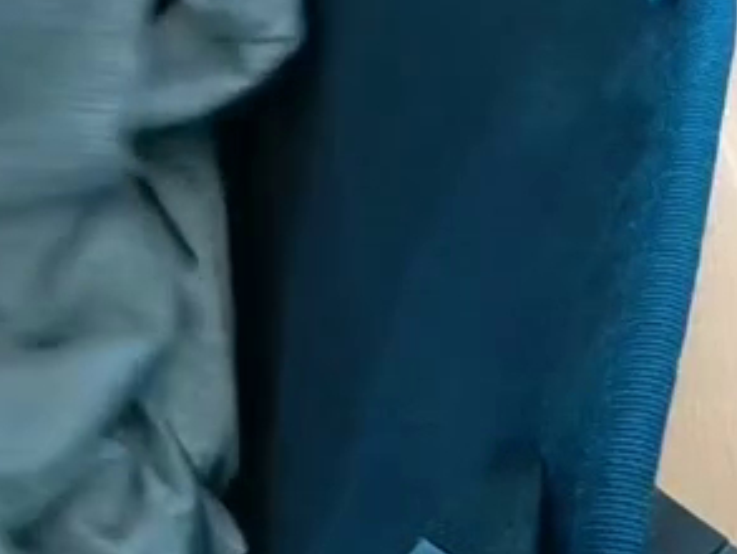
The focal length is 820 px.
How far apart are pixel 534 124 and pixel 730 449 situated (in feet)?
0.435

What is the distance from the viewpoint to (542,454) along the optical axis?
0.092m

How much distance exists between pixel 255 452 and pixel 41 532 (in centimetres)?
5.1

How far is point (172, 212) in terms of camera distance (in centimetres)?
17.1

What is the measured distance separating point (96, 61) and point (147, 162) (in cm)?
2.1

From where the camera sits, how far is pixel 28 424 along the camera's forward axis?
15.0cm

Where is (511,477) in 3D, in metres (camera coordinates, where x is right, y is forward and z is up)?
(0.016, 0.087, -0.022)

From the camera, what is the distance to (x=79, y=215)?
0.163 metres

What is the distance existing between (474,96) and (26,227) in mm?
87

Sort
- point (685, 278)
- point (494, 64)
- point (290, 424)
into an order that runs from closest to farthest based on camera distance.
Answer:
point (685, 278), point (494, 64), point (290, 424)

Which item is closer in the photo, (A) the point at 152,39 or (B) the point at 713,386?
(A) the point at 152,39

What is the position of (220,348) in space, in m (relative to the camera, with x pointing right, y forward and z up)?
(-0.030, 0.170, -0.015)

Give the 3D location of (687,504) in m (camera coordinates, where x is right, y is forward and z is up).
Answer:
(0.087, 0.210, -0.062)

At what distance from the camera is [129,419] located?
0.161 metres

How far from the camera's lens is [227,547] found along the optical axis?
0.545ft

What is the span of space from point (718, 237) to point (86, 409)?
17.1 cm

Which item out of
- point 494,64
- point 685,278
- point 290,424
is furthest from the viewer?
point 290,424

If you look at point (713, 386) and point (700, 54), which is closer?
point (700, 54)

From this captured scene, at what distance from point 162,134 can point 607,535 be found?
5.15 inches

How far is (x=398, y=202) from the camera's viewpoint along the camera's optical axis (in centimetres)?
15.7

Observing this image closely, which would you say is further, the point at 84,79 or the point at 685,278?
the point at 84,79

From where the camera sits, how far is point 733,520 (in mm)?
205

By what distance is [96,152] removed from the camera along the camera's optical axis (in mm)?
158
